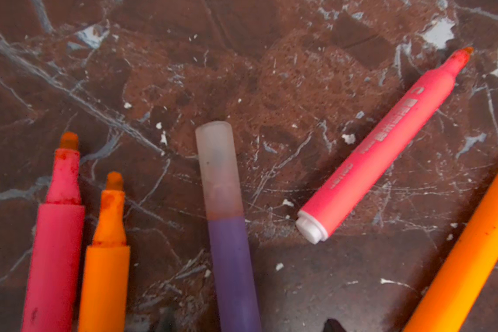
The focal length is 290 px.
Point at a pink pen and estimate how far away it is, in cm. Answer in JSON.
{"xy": [50, 271], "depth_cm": 10.1}
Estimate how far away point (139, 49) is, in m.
0.13
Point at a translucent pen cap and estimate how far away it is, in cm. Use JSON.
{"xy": [218, 167], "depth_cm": 11.7}
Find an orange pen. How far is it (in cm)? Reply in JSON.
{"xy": [101, 294], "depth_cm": 10.3}
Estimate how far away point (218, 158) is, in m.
0.12
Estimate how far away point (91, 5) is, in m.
0.13
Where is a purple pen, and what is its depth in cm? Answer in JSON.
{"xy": [237, 294], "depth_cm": 11.0}
